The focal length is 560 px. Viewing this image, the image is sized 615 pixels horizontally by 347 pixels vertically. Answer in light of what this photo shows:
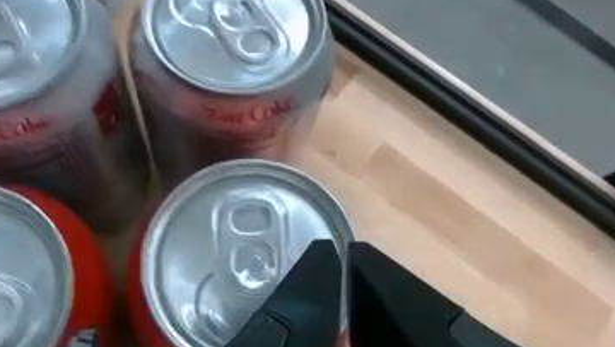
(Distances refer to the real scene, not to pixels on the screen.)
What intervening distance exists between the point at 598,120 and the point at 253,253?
5.200 ft

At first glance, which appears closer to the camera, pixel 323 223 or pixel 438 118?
pixel 323 223

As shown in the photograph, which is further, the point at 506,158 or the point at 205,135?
the point at 506,158

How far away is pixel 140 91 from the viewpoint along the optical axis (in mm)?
173

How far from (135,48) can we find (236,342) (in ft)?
0.40

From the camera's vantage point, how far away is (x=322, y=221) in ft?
0.49

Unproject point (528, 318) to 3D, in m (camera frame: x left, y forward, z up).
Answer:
(-0.167, 0.421, -0.110)

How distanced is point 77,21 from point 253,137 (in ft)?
0.20

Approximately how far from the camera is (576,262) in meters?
0.44

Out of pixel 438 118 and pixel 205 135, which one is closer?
pixel 205 135

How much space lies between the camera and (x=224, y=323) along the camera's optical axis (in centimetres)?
13.5

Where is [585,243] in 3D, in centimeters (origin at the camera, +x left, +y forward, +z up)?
(-22.5, 45.1, -5.7)

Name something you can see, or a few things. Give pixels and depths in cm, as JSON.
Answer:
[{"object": "red cans", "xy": [241, 241], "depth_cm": 14.2}]

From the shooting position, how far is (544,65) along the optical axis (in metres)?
1.54

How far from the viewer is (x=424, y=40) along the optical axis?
1.51 metres

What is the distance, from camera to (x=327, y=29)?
16.9 cm

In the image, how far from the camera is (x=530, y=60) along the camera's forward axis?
154.0 centimetres

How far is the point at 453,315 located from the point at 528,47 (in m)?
1.64
